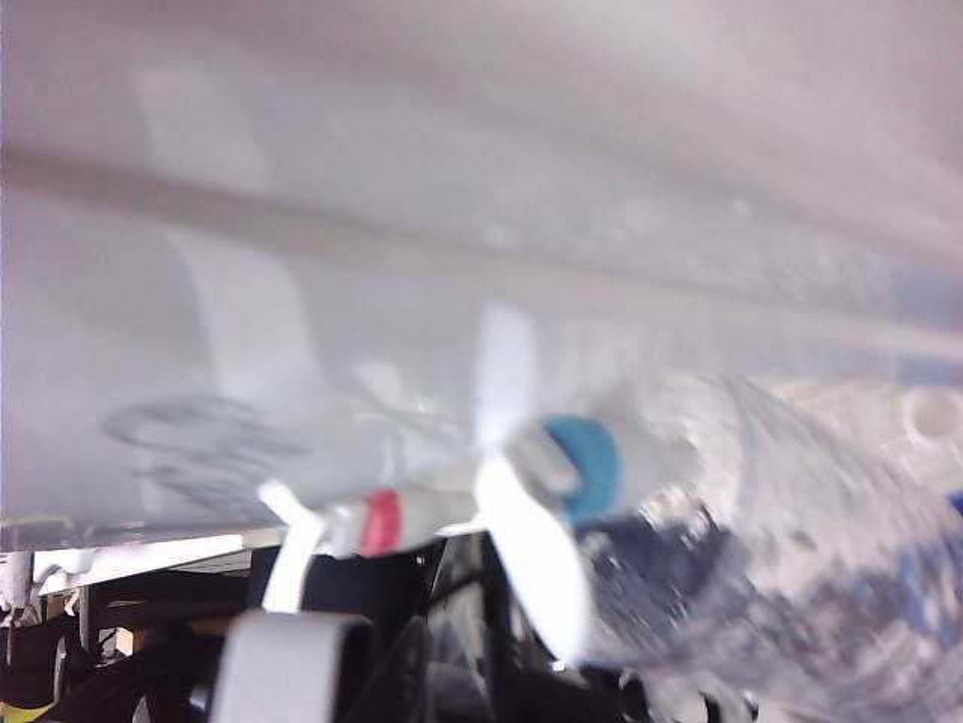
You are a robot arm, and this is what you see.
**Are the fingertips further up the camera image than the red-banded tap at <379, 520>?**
No.

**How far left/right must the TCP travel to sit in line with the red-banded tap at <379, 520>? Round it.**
3 cm to the left.

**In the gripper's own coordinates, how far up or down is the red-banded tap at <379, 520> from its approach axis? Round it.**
8 cm down.

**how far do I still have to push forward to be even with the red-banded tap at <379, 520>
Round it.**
11 cm.

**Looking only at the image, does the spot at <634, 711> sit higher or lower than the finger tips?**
Lower.

